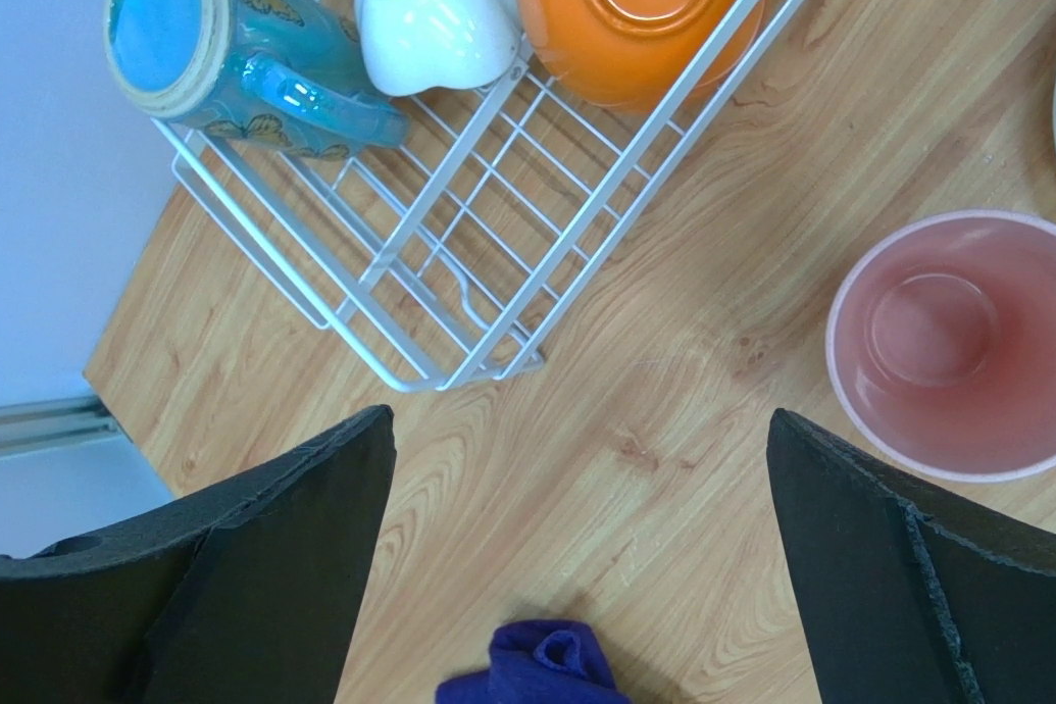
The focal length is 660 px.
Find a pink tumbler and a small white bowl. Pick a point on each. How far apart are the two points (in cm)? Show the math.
Pink tumbler: pixel (979, 317), depth ≈ 32.0 cm
Small white bowl: pixel (436, 13), depth ≈ 30.6 cm
Difference in the image plane ≈ 29.7 cm
Depth difference = 32.0 - 30.6 = 1.4 cm
Straight-line distance = √(difference in the image plane² + depth difference²) = √(29.7² + 1.4²) = 29.7 cm
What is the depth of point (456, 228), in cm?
43.3
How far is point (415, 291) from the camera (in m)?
0.38
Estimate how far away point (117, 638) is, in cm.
6.1
